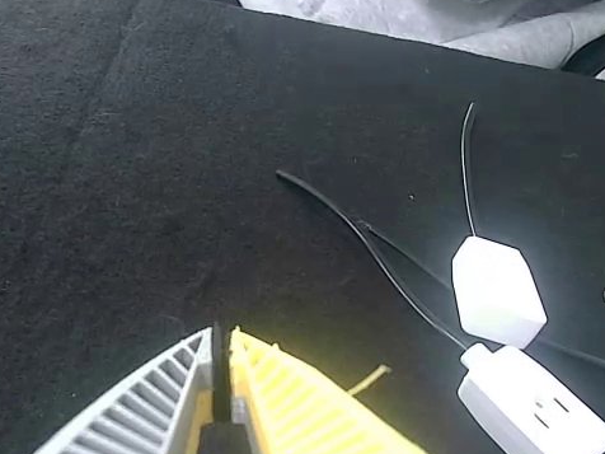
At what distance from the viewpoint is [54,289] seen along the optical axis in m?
0.220

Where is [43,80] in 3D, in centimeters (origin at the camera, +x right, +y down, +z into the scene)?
(-13.6, -7.7, 30.2)

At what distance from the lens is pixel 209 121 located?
1.011ft

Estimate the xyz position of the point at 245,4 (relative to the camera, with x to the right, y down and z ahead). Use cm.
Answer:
(-5.5, -21.5, 56.5)

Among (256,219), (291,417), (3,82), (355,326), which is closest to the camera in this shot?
(291,417)

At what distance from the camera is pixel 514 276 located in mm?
246

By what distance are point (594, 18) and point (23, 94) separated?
0.496 metres

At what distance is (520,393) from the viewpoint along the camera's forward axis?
21.1 cm

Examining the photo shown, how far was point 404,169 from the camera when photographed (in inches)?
12.41

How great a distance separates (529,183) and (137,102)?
0.220m

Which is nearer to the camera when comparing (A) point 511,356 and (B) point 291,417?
(B) point 291,417

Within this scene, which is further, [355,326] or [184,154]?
[184,154]

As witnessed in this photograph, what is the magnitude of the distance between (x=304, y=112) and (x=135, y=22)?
12.4 cm

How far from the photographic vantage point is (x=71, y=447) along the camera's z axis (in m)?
0.091

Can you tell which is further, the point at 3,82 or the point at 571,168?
the point at 571,168

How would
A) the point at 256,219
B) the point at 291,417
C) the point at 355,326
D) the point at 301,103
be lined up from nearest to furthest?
the point at 291,417 → the point at 355,326 → the point at 256,219 → the point at 301,103

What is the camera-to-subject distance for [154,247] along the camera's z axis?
0.243 m

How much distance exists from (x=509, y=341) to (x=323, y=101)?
0.576 feet

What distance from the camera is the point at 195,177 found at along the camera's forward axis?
277mm

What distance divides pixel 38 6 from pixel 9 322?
0.738 ft

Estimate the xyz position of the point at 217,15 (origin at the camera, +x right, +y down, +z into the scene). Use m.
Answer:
(-0.056, -0.139, 0.385)

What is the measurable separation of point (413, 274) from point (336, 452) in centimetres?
17.7

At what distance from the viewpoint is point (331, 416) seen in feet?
0.340
